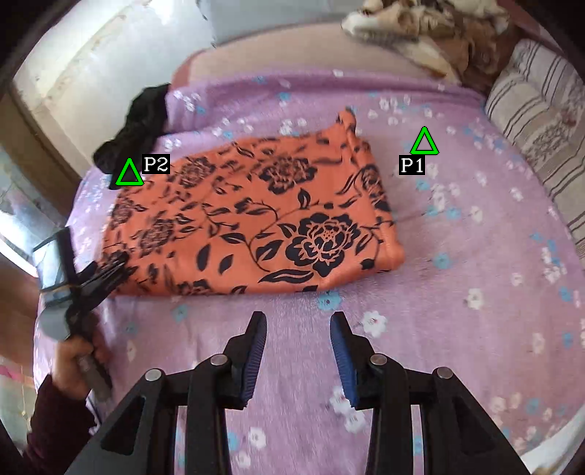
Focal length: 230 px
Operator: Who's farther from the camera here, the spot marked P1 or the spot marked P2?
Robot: the spot marked P2
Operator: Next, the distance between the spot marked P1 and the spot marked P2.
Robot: 66.8 cm
